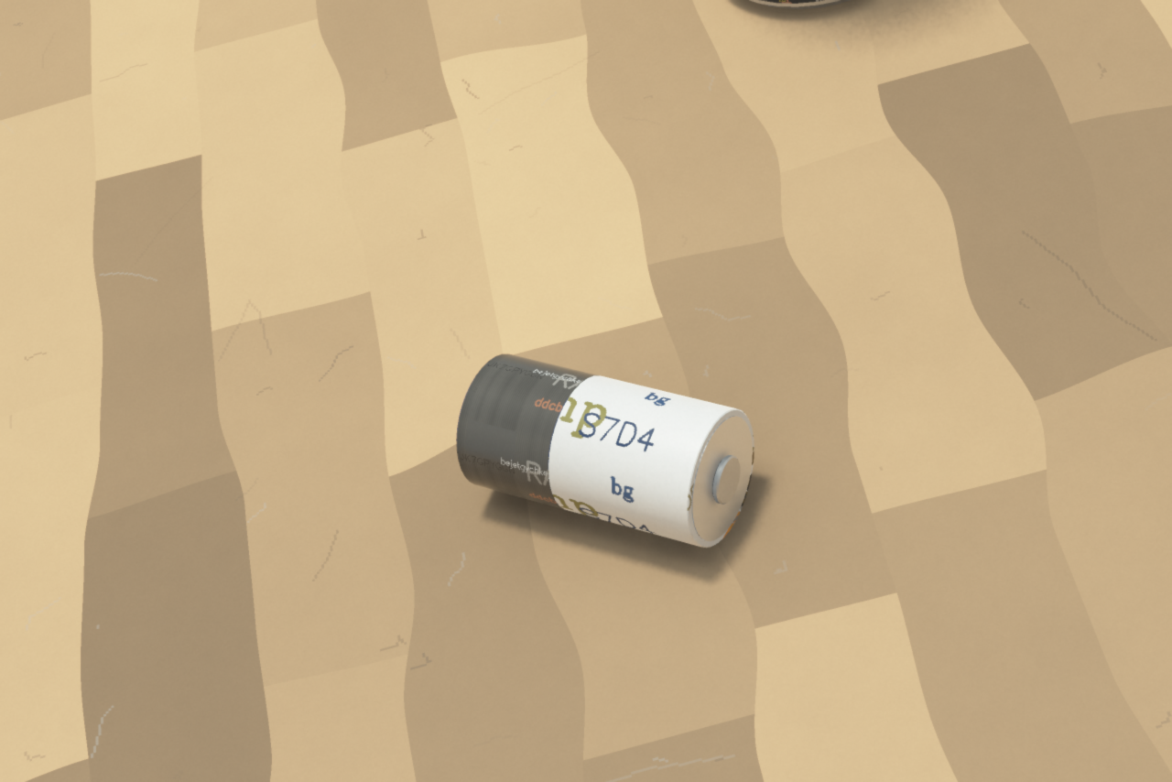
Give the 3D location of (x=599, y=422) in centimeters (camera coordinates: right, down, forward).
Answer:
(0.2, 0.6, 42.3)

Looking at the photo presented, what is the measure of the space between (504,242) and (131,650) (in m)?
0.120

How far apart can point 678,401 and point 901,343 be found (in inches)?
2.18

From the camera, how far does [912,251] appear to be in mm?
471

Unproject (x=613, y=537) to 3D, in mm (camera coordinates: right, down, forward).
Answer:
(5, 27, 438)

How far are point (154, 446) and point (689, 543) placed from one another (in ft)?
0.407

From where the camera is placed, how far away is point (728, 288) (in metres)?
0.476

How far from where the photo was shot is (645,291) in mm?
481

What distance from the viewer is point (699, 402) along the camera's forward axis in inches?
16.70

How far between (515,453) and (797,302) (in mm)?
73

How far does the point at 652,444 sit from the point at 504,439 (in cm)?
3.0

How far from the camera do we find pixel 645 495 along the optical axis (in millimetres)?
418

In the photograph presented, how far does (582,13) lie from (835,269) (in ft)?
0.369

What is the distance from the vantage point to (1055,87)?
0.495 metres

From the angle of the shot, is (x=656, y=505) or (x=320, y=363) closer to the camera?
(x=656, y=505)

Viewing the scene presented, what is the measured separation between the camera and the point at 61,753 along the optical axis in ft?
1.419

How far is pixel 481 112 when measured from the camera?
1.748 feet

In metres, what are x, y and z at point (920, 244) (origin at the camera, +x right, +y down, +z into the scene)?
(0.068, -0.030, 0.472)

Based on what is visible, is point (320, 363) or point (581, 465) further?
point (320, 363)

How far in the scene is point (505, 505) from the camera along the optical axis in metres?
0.450

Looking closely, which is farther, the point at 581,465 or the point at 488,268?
the point at 488,268
